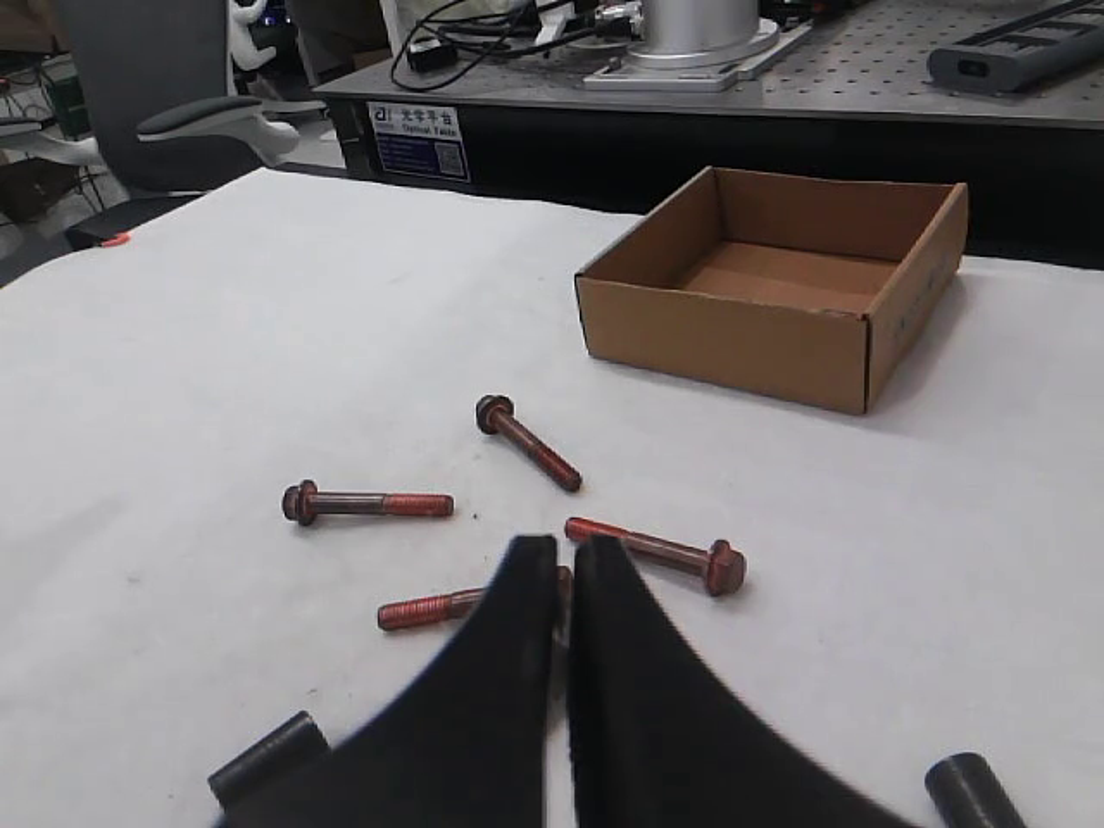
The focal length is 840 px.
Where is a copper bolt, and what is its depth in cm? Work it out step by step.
Location: (304, 501)
Edges: (282, 502), (452, 502)
Size in the image = 452 - 282 = 170 px
Real size ≈ 7.5 cm
Depth = focal length × real size / size in the image = 840 × 7.5 / 170 = 37.1 cm
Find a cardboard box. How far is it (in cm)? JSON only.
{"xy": [780, 285], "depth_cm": 47.8}
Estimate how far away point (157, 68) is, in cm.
161.2
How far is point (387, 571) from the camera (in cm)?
34.1
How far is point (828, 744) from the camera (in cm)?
25.0
